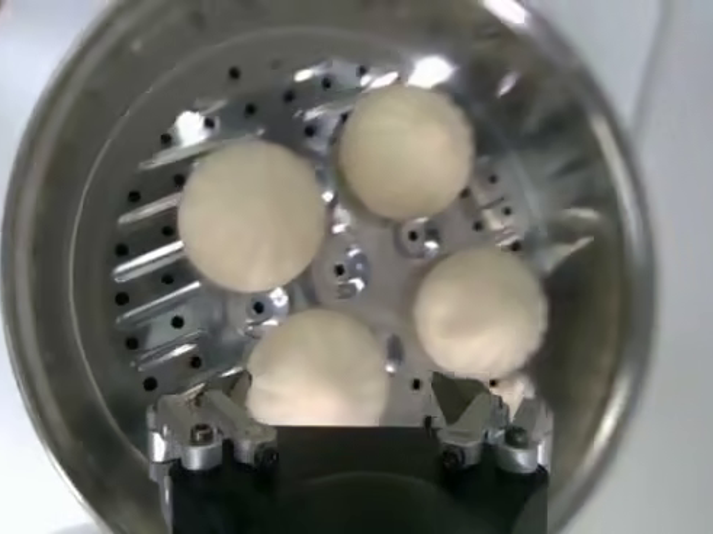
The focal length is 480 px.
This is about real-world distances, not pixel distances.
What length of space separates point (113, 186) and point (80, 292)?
0.186 feet

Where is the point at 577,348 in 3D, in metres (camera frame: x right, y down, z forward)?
(0.115, 0.043, 0.257)

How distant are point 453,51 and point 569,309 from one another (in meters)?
0.159

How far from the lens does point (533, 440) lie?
151 millimetres

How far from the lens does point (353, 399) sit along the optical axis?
25.0 centimetres

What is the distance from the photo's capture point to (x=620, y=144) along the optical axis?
247mm

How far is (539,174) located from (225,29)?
0.197m

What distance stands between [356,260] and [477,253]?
0.217 feet

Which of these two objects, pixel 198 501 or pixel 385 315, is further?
pixel 385 315

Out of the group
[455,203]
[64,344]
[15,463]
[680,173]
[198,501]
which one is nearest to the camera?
[198,501]

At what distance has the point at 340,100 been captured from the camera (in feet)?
0.921

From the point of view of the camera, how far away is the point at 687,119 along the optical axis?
0.502 metres

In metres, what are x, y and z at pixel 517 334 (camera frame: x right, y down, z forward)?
(0.082, 0.034, 0.249)

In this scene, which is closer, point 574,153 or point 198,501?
point 198,501

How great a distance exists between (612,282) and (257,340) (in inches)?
7.35

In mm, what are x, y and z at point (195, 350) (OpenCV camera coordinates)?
(-85, 44, 244)

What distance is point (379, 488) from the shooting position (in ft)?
0.428

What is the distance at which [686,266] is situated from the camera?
0.453 meters

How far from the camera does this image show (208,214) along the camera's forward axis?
209 mm

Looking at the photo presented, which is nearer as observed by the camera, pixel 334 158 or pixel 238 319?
pixel 238 319

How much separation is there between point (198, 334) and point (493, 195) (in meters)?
0.194

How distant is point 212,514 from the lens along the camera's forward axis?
0.120 metres

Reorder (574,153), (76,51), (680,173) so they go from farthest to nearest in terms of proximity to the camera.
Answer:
(680,173)
(574,153)
(76,51)
